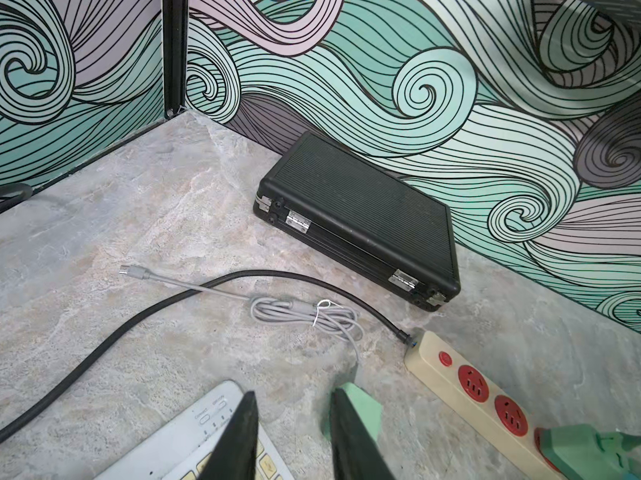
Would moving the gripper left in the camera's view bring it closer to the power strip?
no
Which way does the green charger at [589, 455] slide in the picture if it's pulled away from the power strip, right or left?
right
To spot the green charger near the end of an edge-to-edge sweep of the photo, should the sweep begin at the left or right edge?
left
